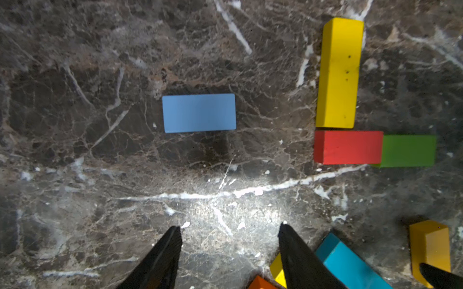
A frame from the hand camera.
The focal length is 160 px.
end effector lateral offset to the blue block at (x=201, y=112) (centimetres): left: 2.2
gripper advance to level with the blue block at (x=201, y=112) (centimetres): 6.9
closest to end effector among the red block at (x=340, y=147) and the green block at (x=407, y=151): red block
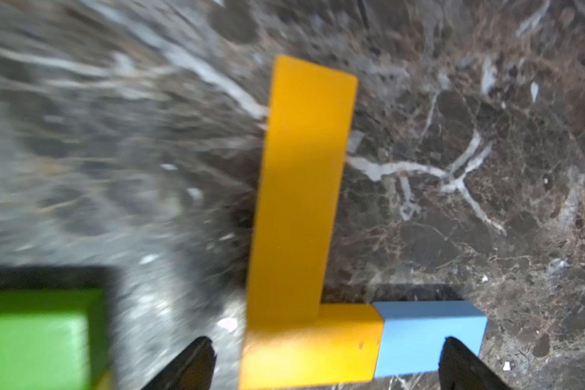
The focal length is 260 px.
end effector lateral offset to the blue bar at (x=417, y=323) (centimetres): right: 4.3
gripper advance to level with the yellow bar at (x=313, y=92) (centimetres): 3.1
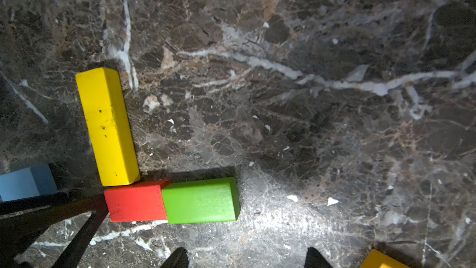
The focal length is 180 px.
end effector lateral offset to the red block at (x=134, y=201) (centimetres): left: 9.7
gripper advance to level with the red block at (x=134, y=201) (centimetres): 5.5
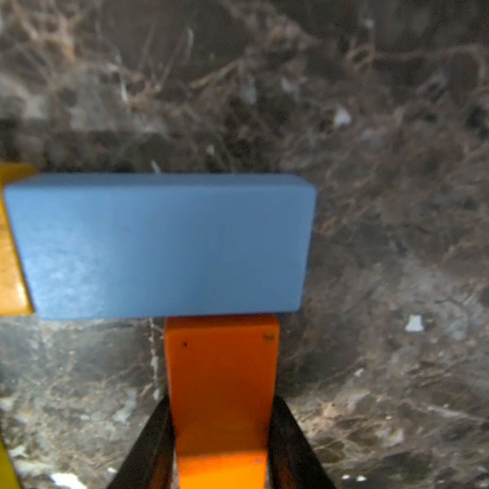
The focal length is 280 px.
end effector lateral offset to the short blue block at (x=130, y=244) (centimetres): left: 1.9
